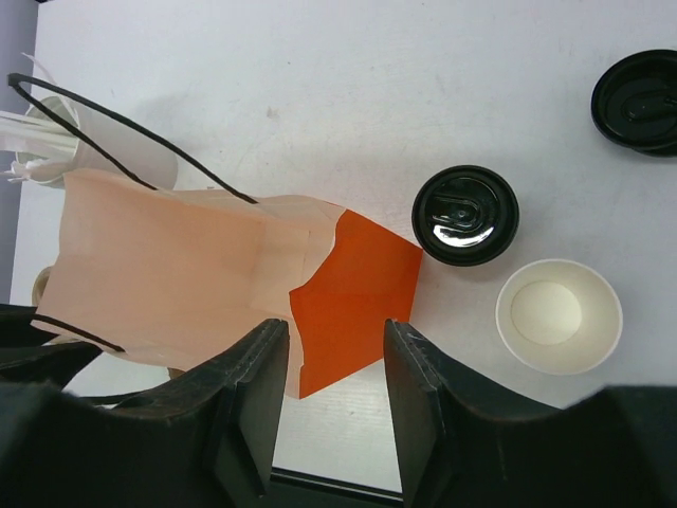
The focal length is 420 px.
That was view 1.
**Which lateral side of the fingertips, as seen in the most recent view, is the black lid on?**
Right

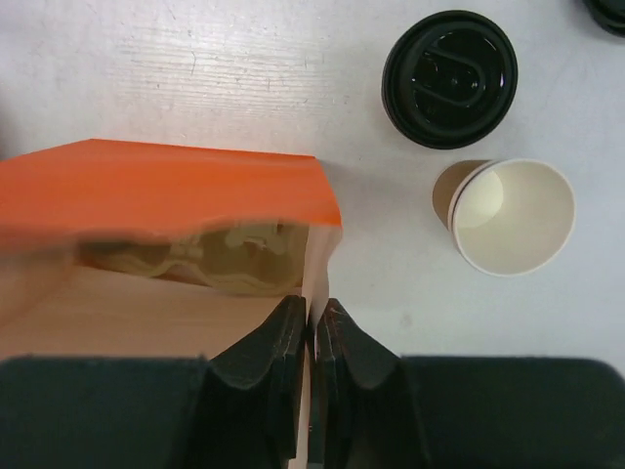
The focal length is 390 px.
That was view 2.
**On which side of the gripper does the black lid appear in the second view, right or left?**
Right

